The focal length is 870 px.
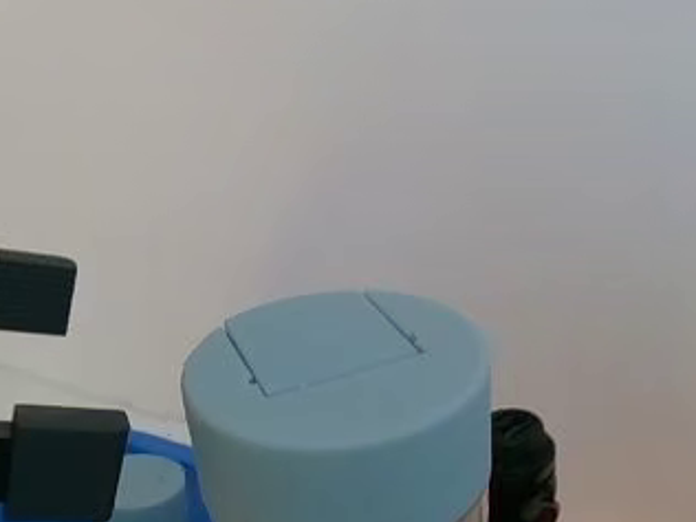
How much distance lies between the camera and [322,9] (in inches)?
19.18

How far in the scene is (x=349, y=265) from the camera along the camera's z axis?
52.9 centimetres

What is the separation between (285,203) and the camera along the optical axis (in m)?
0.54

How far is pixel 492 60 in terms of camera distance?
451 mm

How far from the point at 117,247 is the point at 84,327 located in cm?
8.3

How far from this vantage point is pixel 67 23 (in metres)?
0.57

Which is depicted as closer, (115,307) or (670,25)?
(670,25)

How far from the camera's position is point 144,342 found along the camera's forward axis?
2.076ft

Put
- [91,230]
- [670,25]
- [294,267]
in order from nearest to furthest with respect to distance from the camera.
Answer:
[670,25] < [294,267] < [91,230]

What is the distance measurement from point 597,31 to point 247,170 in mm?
223

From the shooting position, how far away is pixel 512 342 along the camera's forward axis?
0.49m

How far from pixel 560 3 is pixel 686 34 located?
6.0 centimetres

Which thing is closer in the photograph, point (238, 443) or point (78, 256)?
point (238, 443)

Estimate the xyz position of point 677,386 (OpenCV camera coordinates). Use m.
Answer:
(0.172, 0.066, 0.451)

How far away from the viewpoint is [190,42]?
0.53m

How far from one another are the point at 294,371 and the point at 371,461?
0.069ft

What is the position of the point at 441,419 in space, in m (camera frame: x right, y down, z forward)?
(0.013, 0.021, 0.115)

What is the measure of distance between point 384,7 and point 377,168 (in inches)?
3.41

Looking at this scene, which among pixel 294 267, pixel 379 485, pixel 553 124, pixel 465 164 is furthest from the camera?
pixel 294 267

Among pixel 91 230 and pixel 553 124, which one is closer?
pixel 553 124

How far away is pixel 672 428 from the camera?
1.506ft

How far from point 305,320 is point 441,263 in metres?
0.36

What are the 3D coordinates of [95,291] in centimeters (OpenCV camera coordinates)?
(-18.6, 2.3, 63.8)
